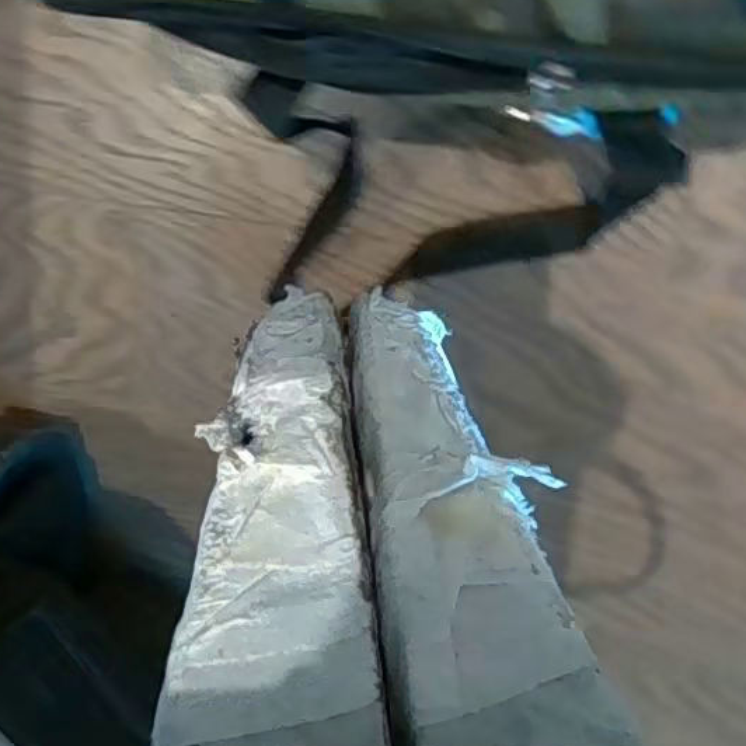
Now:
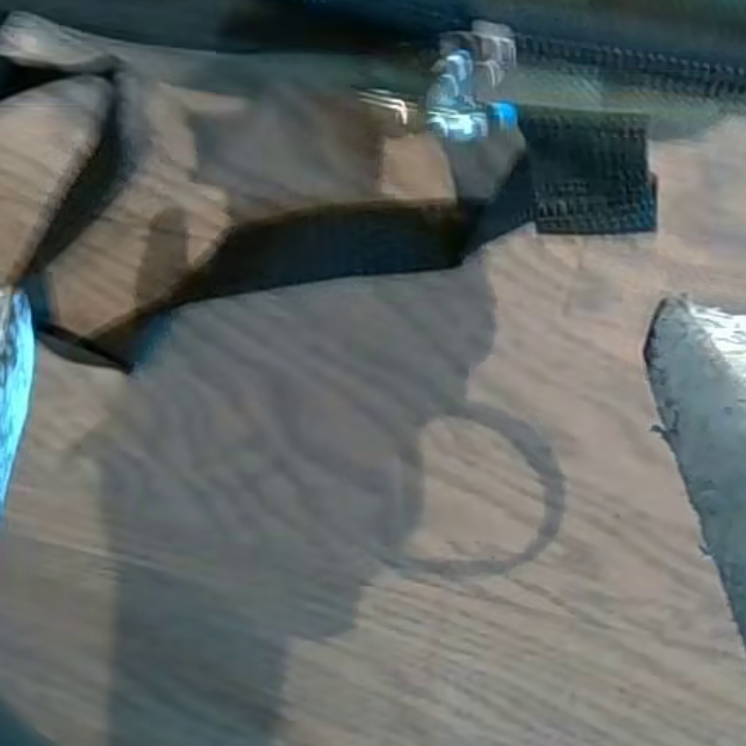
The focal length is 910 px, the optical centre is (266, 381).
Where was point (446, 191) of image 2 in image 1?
[576, 197]
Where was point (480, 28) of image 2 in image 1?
[555, 67]
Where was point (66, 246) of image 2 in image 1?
[310, 253]
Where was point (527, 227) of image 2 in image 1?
[629, 214]
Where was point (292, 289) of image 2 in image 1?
[469, 275]
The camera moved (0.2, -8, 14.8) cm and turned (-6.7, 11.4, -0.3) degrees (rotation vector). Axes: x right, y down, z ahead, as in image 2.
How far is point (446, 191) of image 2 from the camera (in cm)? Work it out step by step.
In image 1: (576, 197)
Lens distortion: small
Without the rotation = (576, 197) rotated by (6.7, -11.4, 0.3) degrees = (392, 95)
Disparity in y = 95 - 191 = -96 px
Pixels from centre = 95 - 381 = -286 px
Depth = (focal length × move down - pixels from centre × move ahead) / disparity = (910 × (-8) - (-286) × 14.8) / (-96) = (-7280 - (-4232.8)) / (-96) = -3047.2 / (-96) = 31.7 cm
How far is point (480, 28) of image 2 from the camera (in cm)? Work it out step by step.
In image 1: (555, 67)
Lens distortion: small
Without the rotation = (555, 67) rotated by (6.7, -11.4, 0.3) degrees = (376, -40)
Disparity in x = 376 - 480 = -104 px
Pixels from centre = 376 - 266 = 110 px
Depth = (focal length × move right - pixels from centre × move ahead) / disparity = (910 × 0.2 - 110 × 14.8) / (-104) = (182 - 1628) / (-104) = -1446 / (-104) = 13.9 cm
